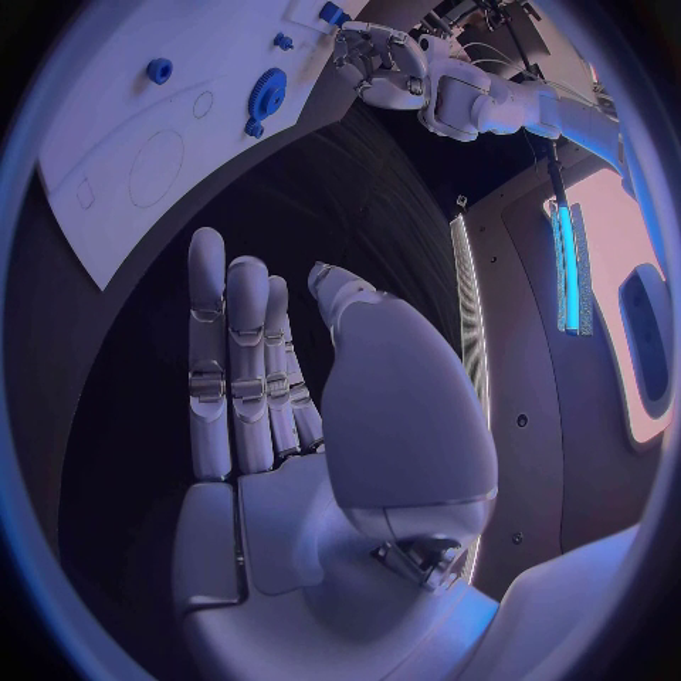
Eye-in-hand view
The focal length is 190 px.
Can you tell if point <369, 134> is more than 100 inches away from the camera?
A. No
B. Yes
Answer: A
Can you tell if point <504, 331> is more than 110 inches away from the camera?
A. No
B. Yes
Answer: A
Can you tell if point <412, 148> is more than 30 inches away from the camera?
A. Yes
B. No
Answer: A
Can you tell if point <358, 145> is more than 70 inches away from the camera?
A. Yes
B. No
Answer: B
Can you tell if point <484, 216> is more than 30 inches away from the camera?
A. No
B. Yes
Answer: B
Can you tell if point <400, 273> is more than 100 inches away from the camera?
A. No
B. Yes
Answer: A
